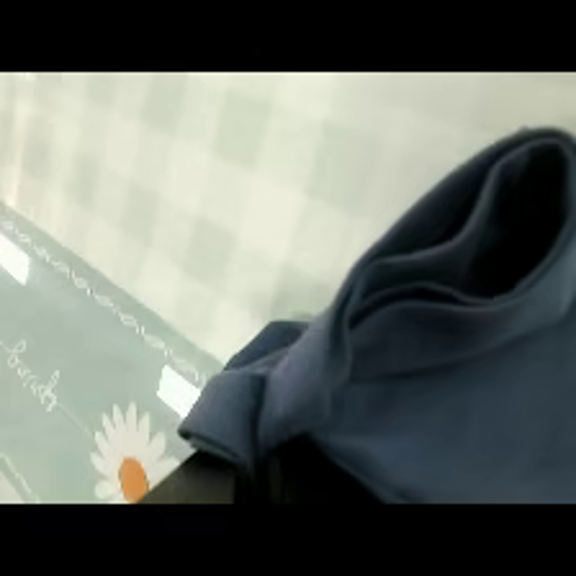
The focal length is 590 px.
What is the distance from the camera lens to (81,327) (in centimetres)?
51.2

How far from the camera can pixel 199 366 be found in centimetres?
40.7

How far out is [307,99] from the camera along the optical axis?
319 mm

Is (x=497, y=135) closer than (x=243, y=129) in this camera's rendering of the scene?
Yes

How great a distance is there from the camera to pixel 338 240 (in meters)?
0.312

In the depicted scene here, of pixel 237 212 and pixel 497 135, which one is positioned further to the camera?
pixel 237 212

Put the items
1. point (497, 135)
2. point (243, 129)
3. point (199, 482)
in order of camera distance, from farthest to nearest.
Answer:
point (243, 129) > point (497, 135) > point (199, 482)

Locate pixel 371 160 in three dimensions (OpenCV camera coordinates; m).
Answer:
(0.060, -0.079, 0.294)

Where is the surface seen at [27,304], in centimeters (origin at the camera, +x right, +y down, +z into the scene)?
(-21.9, -1.5, 57.8)

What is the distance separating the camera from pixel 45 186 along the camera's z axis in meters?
0.532

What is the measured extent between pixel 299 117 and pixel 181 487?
24.3 centimetres

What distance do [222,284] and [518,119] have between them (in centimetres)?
19.4

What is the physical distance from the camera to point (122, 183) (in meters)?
0.444

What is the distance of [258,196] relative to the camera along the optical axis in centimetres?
34.6

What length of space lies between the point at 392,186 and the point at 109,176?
249mm

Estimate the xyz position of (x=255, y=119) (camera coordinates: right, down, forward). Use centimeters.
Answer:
(0.3, -11.8, 34.7)

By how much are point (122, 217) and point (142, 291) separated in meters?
0.060

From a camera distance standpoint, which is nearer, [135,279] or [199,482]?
[199,482]

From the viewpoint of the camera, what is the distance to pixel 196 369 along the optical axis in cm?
40.9

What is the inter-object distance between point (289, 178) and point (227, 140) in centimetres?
5.8

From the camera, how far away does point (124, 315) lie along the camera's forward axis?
463mm

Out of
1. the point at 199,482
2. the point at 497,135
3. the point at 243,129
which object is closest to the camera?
the point at 199,482

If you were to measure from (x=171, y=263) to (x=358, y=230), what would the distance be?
0.156 metres
